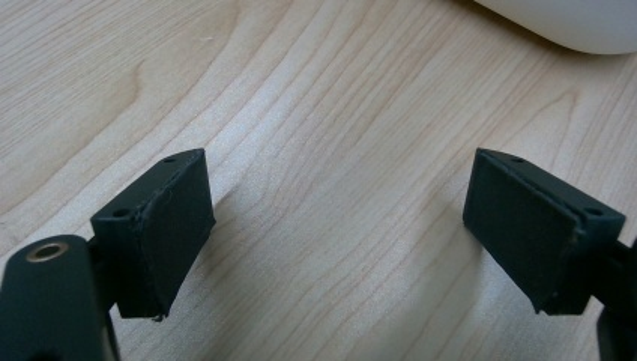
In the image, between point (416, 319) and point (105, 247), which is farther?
point (416, 319)

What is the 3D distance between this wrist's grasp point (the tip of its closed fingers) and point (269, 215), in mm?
39

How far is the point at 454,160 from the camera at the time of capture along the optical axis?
0.470ft

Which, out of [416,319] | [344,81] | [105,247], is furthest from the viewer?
[344,81]

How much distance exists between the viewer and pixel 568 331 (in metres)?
0.115

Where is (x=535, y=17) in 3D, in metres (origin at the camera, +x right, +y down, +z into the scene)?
(0.102, -0.077, 0.153)

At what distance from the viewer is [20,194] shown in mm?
130

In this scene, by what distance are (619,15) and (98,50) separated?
0.235m

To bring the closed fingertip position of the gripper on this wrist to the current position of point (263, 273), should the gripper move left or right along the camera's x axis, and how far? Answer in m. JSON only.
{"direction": "left", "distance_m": 0.026}

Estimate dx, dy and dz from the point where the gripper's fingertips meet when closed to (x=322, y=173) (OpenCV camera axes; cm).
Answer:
(-0.3, 0.2, 3.1)

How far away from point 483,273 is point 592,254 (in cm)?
6.1

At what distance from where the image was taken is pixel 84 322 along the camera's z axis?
0.167 feet

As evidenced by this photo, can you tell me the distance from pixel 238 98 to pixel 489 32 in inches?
5.23

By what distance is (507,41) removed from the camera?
16.7cm

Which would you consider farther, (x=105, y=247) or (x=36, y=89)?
(x=36, y=89)

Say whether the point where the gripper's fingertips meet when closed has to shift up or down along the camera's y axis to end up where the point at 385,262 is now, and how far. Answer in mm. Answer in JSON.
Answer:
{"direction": "down", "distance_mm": 37}

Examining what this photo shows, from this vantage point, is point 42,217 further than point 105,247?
Yes

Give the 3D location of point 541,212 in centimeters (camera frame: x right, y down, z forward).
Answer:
(5.3, 0.8, 7.7)

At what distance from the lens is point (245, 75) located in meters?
0.152

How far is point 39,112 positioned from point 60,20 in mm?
51

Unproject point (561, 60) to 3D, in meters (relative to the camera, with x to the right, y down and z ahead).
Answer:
(0.123, -0.061, 0.164)

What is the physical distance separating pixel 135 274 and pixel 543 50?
0.201 meters

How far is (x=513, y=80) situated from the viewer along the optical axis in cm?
15.9

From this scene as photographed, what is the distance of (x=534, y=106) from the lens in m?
0.154

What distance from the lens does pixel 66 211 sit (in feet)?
0.419

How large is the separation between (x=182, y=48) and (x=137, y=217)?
11.7 cm

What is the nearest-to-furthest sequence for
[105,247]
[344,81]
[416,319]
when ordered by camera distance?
[105,247]
[416,319]
[344,81]
